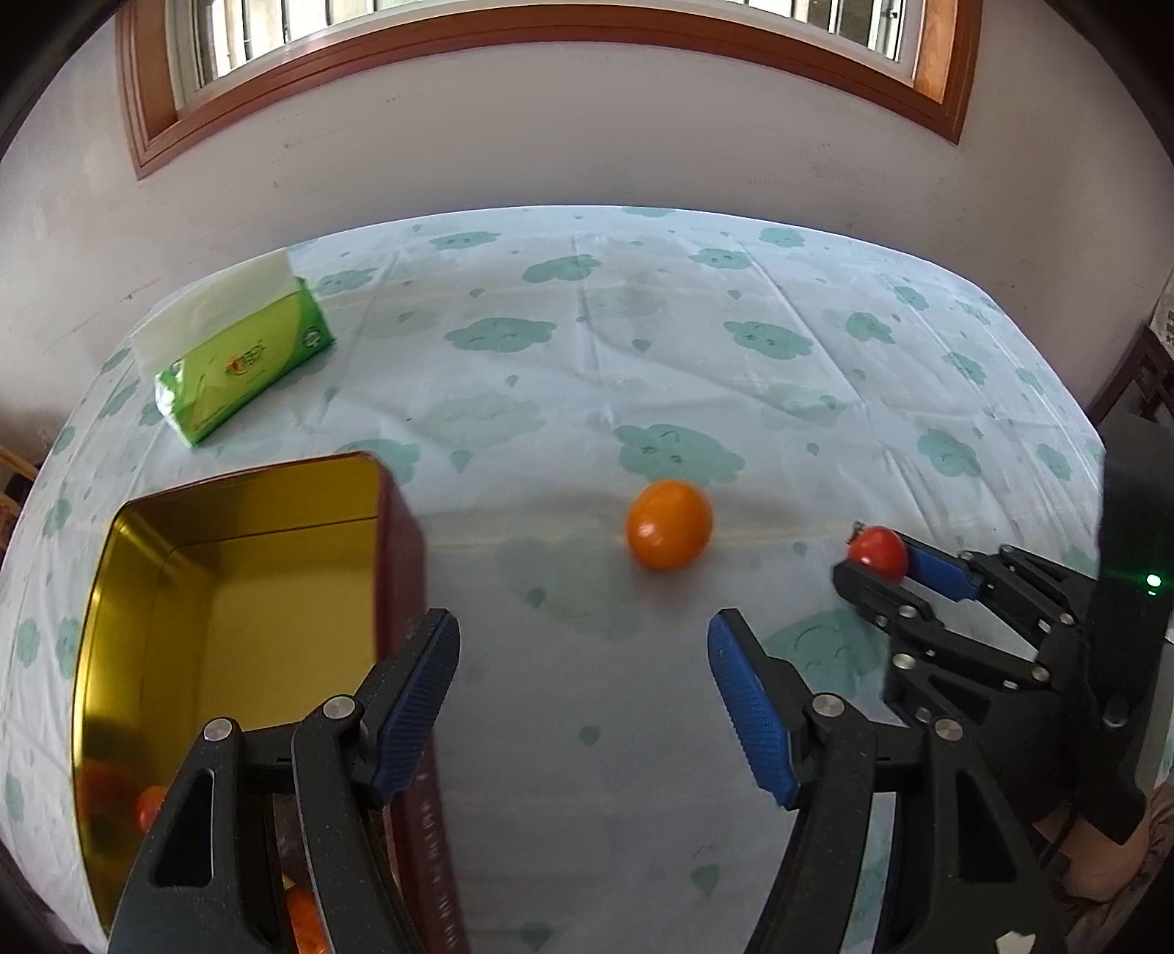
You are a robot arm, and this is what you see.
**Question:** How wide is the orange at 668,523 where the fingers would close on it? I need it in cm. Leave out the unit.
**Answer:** 3.5

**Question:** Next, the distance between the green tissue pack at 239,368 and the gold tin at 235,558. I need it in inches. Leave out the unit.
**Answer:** 5.2

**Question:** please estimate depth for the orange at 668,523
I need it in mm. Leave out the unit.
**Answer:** 171

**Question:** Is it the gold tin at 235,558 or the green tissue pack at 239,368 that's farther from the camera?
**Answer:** green tissue pack

